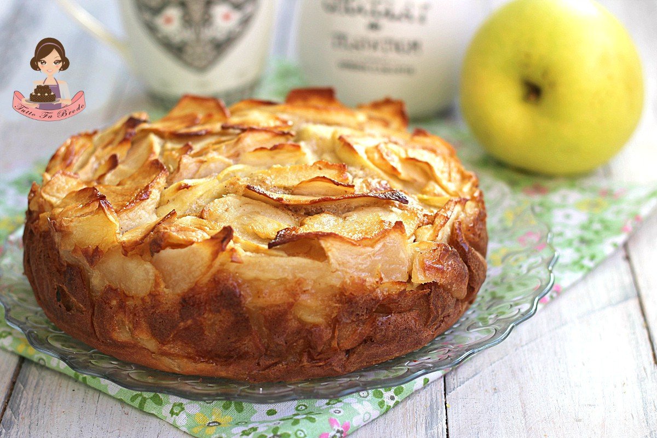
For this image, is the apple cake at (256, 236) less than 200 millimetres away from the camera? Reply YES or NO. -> NO.
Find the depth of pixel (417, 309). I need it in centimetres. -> 47.8 centimetres.
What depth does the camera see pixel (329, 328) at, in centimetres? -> 46.5 centimetres.
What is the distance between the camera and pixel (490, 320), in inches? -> 19.9 inches.
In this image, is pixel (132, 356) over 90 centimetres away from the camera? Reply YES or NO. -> NO.
